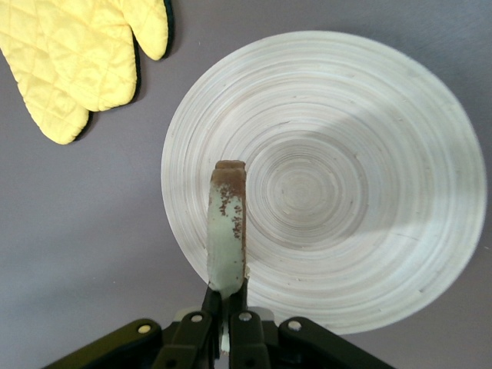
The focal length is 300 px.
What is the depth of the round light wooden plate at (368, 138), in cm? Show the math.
Physical size ≈ 29.5 cm
Edges: (181, 101), (471, 257)
Apparent size = sqrt((471 - 181)^2 + (257 - 101)^2) = 329 px
Depth = focal length * physical size / apparent size = 300 * 29.5 / 329 = 26.9 cm
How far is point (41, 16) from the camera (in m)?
0.34
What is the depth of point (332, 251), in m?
0.32
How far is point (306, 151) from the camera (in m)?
0.30
